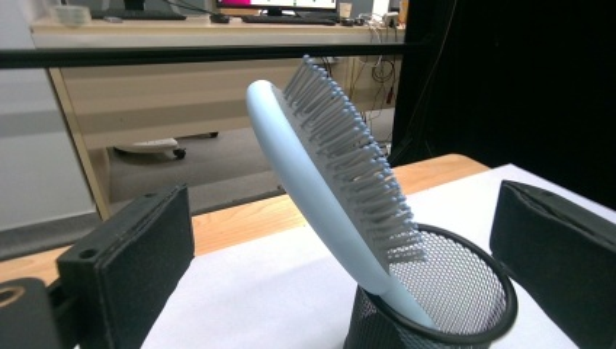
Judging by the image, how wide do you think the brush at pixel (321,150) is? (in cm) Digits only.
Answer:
3.8
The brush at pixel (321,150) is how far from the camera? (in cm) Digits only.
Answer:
12.2
